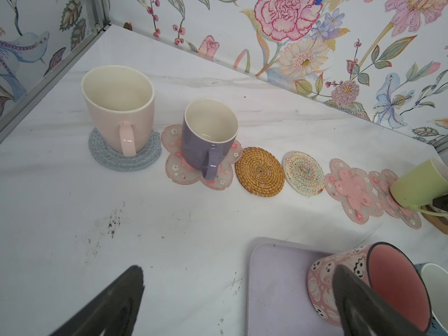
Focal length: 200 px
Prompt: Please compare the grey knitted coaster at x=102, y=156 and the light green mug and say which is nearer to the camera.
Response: The grey knitted coaster.

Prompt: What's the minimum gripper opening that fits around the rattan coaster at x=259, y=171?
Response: Approximately 101 mm.

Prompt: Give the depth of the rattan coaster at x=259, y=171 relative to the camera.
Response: Approximately 391 mm.

